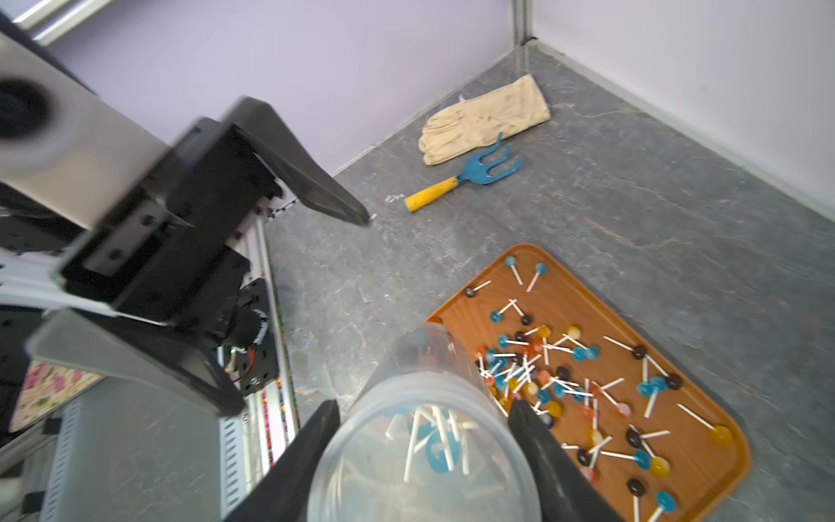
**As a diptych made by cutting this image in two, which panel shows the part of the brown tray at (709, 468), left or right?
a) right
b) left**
a

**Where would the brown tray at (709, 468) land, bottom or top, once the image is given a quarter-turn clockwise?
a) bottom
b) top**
a

